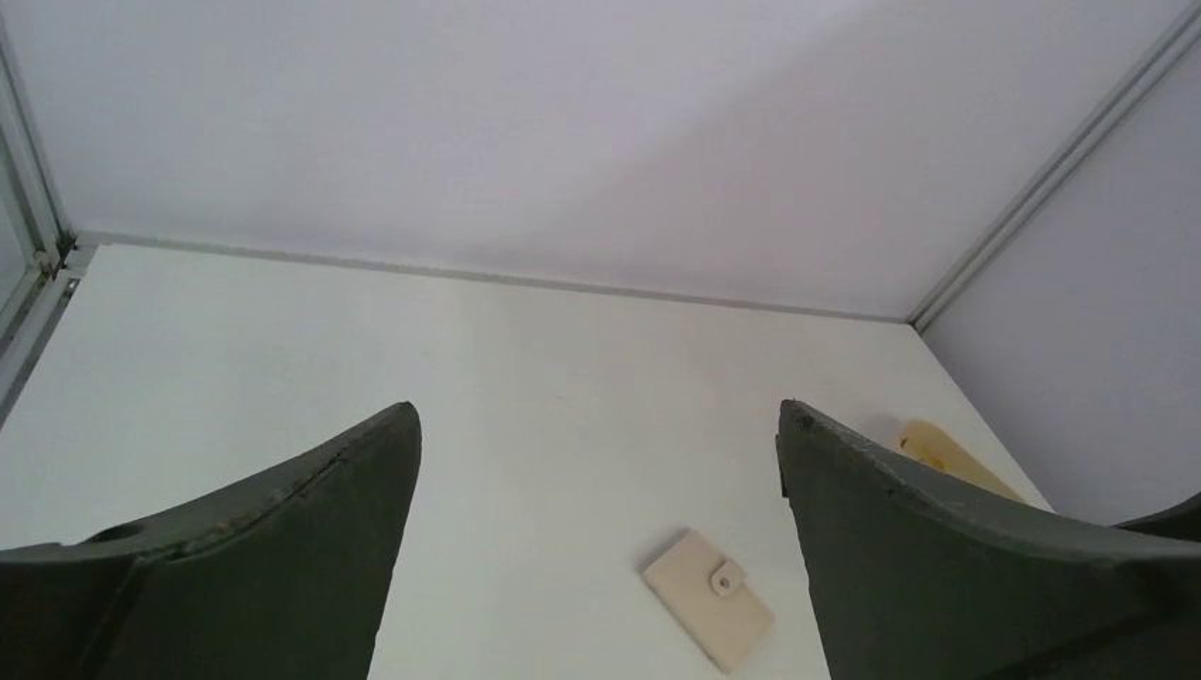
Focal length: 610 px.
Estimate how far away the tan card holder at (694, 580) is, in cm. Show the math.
Actual span ≈ 10.6 cm
Opposite edges: (669, 549), (752, 645)
Span in pixels = √((752 - 669)² + (645 - 549)²) = 127 px
Distance from the camera = focal length × actual span / span in pixels = 610 × 10.6 / 127 = 50.9 cm
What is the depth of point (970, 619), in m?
0.072
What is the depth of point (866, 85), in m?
0.675
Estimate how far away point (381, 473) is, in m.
0.122
